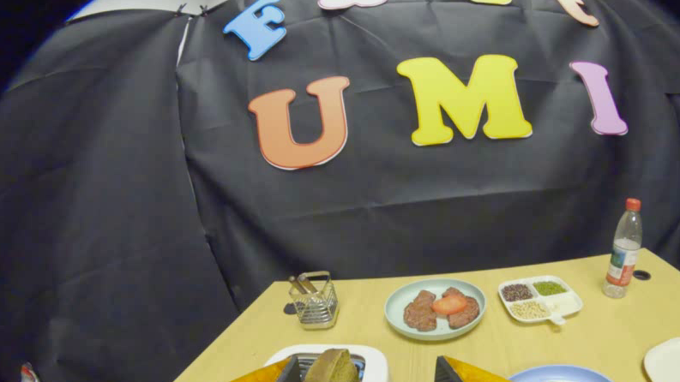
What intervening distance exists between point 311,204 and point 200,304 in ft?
1.854

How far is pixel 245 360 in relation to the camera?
0.426 metres

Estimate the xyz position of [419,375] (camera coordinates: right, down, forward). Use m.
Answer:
(0.114, 0.314, 0.312)

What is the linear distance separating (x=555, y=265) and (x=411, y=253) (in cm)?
43.4

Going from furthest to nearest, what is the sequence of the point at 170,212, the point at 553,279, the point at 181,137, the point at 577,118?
the point at 181,137, the point at 170,212, the point at 577,118, the point at 553,279

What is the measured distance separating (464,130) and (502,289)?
50.4 cm

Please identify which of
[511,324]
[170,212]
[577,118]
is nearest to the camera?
[511,324]

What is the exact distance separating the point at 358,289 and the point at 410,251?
21.6cm

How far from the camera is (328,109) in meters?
0.819

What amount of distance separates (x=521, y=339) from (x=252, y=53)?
118.1 cm

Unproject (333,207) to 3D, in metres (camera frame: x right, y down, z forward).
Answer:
(-0.018, 0.057, 0.841)

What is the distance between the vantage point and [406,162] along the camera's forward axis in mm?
774

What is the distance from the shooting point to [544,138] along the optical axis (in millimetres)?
636

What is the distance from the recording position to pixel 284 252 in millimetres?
894

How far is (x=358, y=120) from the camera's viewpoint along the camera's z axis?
0.800m

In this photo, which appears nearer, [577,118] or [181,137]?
[577,118]

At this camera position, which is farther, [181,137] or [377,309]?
[181,137]

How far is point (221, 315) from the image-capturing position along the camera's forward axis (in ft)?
2.841

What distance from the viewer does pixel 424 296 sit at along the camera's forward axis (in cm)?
53.3

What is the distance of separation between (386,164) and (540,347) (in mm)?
653

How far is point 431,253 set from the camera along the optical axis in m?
0.774

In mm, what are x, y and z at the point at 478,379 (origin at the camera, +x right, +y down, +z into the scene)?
(61, 95, 84)

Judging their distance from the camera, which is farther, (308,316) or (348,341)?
(308,316)
